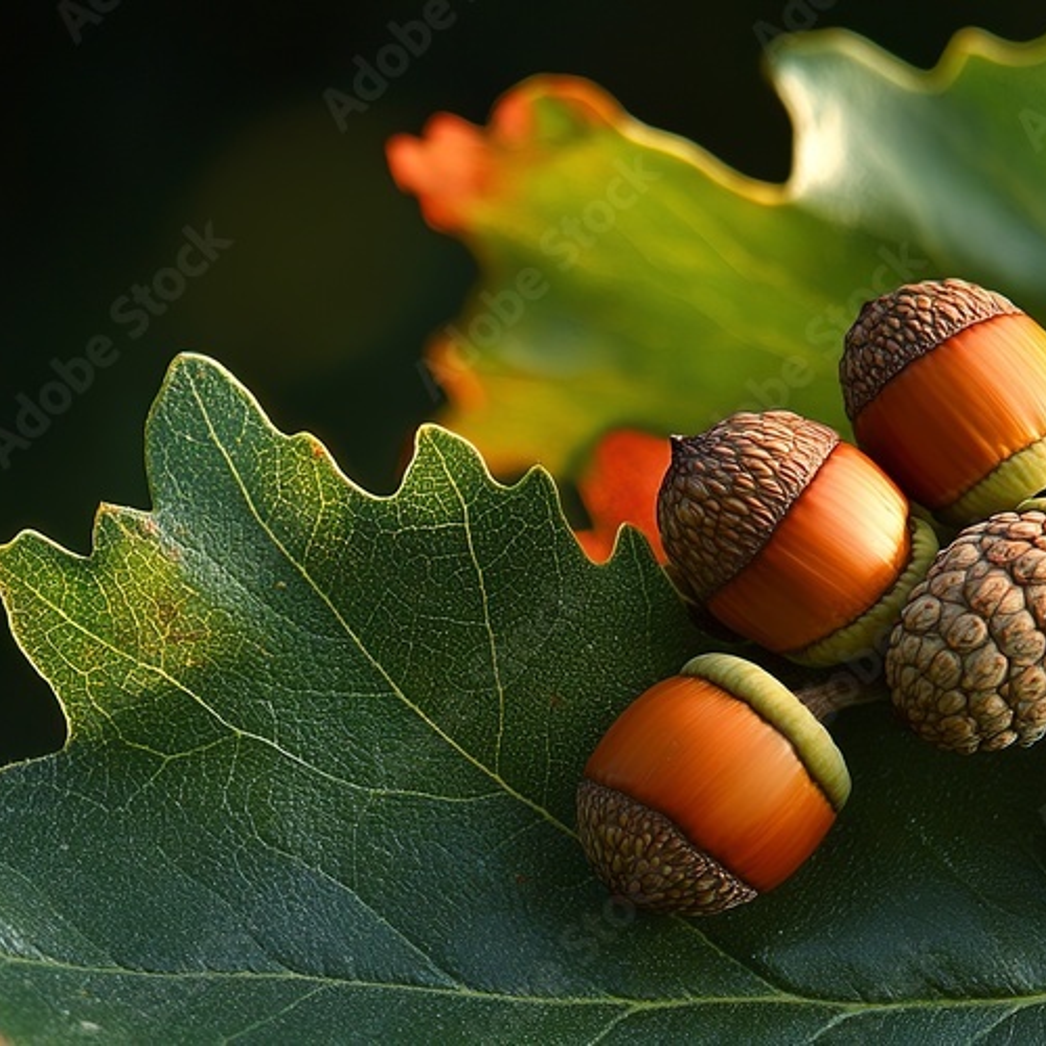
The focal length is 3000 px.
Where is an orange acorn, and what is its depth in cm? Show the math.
Pixel: (789, 536)
Edge pixels: (674, 455), (898, 609)
Size in the image = √((898 - 674)² + (609 - 455)²) = 272 px
Actual size ≈ 1.9 cm
Distance = focal length × actual size / size in the image = 3000 × 1.9 / 272 = 21.0 cm
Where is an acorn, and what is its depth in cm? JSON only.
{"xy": [1024, 628], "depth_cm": 20.2}
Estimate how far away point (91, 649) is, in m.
0.214
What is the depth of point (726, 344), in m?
0.270
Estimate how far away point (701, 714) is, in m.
0.206
